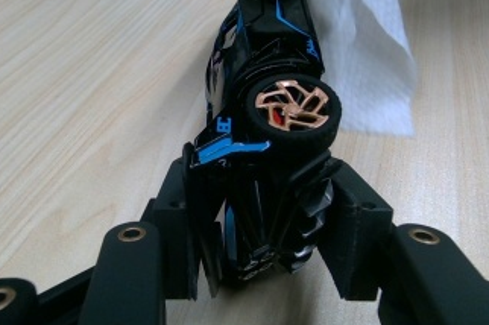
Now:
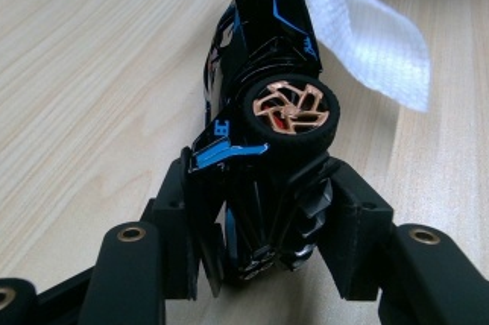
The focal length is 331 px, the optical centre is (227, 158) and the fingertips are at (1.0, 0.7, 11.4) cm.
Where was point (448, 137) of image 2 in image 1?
[428, 169]
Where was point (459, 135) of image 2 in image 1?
[439, 168]
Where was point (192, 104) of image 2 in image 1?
[162, 132]
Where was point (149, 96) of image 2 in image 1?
[118, 121]
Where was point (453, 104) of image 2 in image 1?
[433, 133]
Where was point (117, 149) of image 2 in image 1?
[81, 179]
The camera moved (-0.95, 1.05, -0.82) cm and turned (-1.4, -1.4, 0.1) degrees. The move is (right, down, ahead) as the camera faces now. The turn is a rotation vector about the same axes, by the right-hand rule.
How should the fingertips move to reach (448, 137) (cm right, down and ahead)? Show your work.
Match in image 1: (428, 169)
Lens distortion: small
Corrected for the turn = (428, 169) rotated by (1.4, 1.4, -0.1) degrees = (439, 161)
Parallax in y = 161 − 137 = 24 px
Pixels from centre = 161 − 158 = 3 px
Depth = (focal length × move down − pixels from centre × move ahead) / parallax = (331 × 1.05 − 3 × (-0.82)) / 24 = (347.55 − (-2.46)) / 24 = 350.01 / 24 = 14.6 cm
Right of the camera = (x − centre x) × depth / focal length = (448 − 227) × 14.6 / 331 = 9.7 cm
Down from the camera = (y − centre y) × depth / focal length = (137 − 158) × 14.6 / 331 = -0.9 cm
From the fingertips = (right, down, depth) − fingertips = (9.7, -0.9, 14.6) − (1.0, 0.7, 11.4) = (8.7, -1.6, 3.2) cm
Is that point where the fingertips would close? no
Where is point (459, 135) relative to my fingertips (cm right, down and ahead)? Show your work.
Match in image 1: (439, 168)
Lens distortion: small
Corrected for the turn = (439, 168) rotated by (1.4, 1.4, -0.1) degrees = (451, 160)
Parallax in y = 160 − 135 = 25 px
Pixels from centre = 160 − 158 = 2 px
Depth = (focal length × move down − pixels from centre × move ahead) / parallax = (331 × 1.05 − 2 × (-0.82)) / 25 = (347.55 − (-1.64)) / 25 = 349.19 / 25 = 14.0 cm
Right of the camera = (x − centre x) × depth / focal length = (459 − 227) × 14.0 / 331 = 9.8 cm
Down from the camera = (y − centre y) × depth / focal length = (135 − 158) × 14.0 / 331 = -1.0 cm
From the fingertips = (right, down, depth) − fingertips = (9.8, -1.0, 14.0) − (1.0, 0.7, 11.4) = (8.8, -1.7, 2.6) cm
Is that point where the fingertips would close? no
